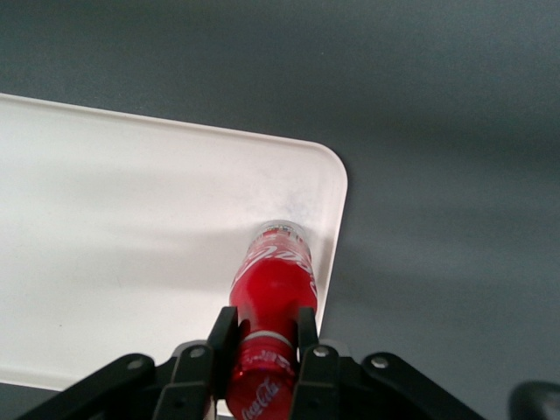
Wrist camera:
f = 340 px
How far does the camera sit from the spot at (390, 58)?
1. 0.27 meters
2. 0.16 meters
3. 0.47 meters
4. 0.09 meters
1. 0.27 meters
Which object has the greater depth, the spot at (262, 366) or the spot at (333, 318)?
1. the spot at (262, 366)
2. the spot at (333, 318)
2. the spot at (333, 318)
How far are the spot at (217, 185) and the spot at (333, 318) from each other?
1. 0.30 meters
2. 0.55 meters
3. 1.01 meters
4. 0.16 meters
4. 0.16 meters
